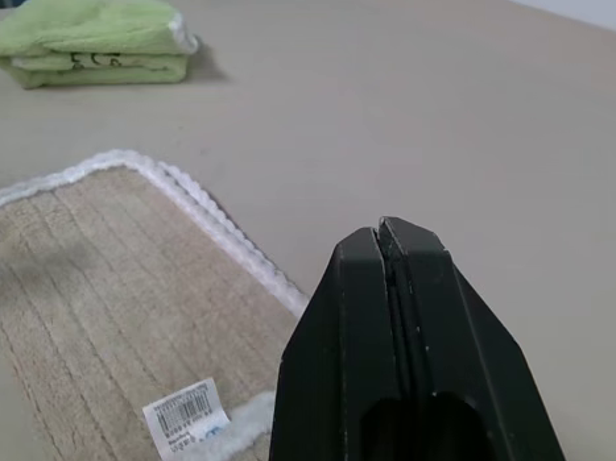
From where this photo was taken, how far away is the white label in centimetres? 18.3
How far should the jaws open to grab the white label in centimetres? 2.6
